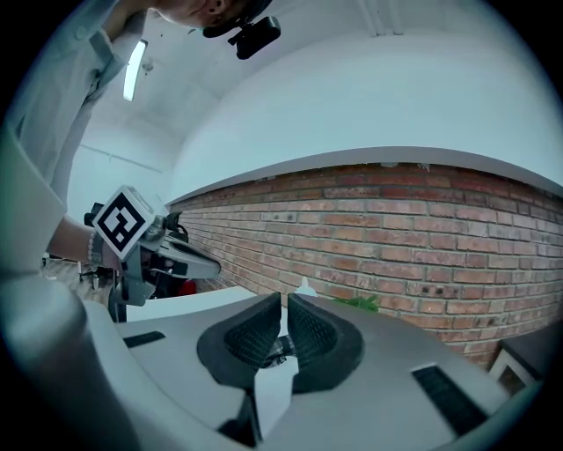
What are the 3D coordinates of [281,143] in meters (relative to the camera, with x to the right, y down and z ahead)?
(-0.003, -0.405, 0.602)

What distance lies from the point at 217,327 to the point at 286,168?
2.218ft

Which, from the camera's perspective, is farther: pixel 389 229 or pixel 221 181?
pixel 221 181

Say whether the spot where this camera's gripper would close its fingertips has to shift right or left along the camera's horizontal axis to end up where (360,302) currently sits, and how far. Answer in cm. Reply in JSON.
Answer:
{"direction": "right", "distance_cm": 24.1}

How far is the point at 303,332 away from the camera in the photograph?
79mm

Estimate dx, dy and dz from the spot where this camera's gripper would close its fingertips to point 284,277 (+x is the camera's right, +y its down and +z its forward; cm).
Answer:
(1.7, 21.3, 54.0)

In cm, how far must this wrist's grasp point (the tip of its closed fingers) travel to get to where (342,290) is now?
50.0

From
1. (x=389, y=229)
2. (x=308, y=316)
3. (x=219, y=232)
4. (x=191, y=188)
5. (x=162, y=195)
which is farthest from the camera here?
(x=162, y=195)

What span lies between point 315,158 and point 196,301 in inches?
33.59

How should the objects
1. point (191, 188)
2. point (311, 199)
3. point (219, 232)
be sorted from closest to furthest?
point (311, 199) → point (219, 232) → point (191, 188)

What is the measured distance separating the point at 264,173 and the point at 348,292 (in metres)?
0.724

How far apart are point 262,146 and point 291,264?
654 millimetres

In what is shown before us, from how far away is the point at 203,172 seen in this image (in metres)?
1.149

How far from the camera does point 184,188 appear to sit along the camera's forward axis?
1511mm

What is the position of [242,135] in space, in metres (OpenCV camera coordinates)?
(-0.289, -0.643, 0.831)

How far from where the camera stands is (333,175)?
583mm

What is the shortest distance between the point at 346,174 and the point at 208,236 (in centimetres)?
121.6

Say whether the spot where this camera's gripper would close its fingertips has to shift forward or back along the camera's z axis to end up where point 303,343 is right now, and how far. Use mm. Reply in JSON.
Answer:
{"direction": "back", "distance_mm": 29}

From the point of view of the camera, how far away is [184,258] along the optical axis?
0.166m

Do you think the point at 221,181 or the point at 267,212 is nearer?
the point at 267,212

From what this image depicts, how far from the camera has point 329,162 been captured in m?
0.528

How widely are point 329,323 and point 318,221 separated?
0.556 metres

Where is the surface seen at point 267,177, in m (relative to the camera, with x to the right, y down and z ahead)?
(-0.094, -0.301, 0.823)

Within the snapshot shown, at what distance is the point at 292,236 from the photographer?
2.163ft

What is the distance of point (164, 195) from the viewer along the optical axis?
2.509 m

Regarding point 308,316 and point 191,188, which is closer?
point 308,316

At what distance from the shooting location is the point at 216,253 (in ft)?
3.423
